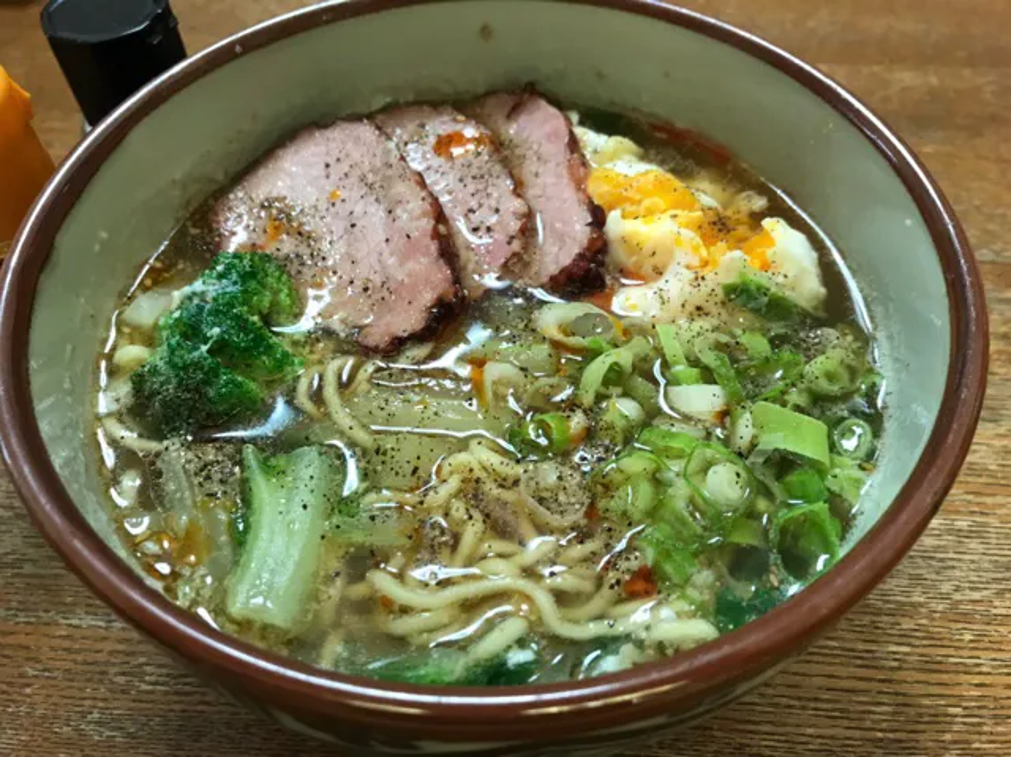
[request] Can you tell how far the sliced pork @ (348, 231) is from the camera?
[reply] ~32.4 centimeters
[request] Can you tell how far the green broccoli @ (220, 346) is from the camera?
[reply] ~29.6 centimeters
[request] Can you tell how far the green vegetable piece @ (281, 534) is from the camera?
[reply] ~27.0 centimeters
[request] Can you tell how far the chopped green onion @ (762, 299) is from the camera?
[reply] ~31.1 centimeters
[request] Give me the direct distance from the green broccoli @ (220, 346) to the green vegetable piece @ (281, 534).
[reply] ~4.6 centimeters
